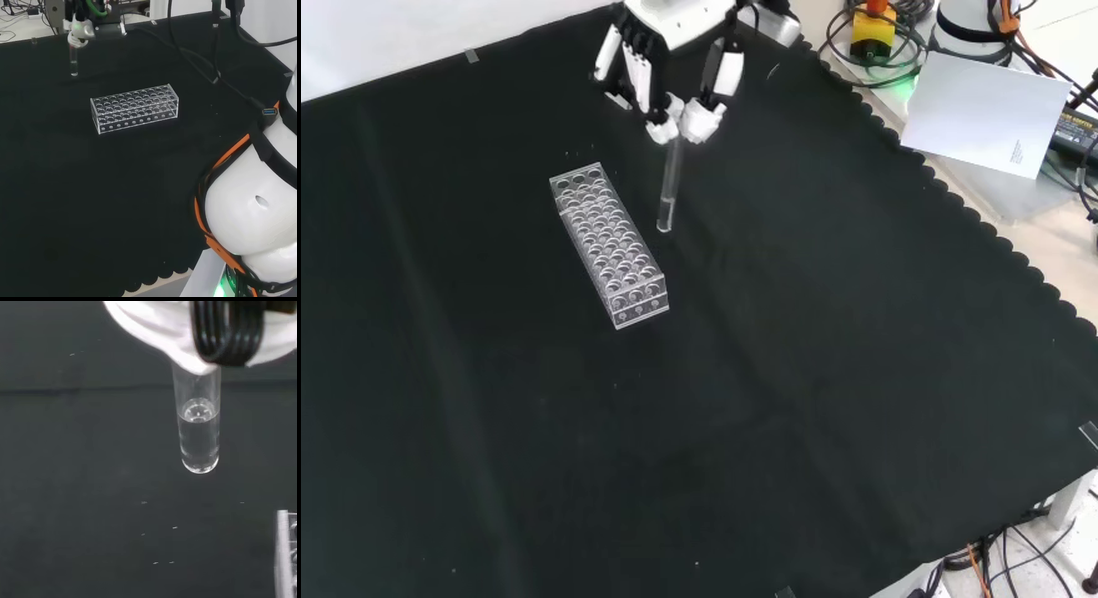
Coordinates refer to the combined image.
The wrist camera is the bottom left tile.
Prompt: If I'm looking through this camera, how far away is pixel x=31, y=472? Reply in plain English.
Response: I'd say 21.0 inches.

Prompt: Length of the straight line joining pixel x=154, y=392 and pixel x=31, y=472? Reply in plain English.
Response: Straight line: 6.2 inches.

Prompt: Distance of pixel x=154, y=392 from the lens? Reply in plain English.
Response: Roughly 23.2 inches from the viewpoint.

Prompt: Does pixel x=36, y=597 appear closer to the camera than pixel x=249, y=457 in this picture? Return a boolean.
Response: true

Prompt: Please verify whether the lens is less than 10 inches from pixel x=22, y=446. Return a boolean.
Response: false

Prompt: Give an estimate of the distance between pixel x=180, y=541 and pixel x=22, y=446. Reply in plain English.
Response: Approximately 7.9 inches.

